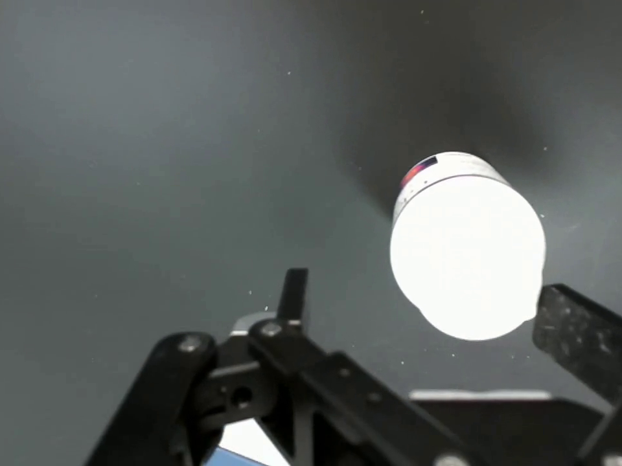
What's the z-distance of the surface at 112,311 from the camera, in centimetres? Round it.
30cm
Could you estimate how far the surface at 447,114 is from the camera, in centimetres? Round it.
23cm
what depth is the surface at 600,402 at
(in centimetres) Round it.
27cm
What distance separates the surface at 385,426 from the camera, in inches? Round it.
3in
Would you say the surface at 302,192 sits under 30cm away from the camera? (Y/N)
Y
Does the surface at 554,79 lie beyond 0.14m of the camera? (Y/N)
Y
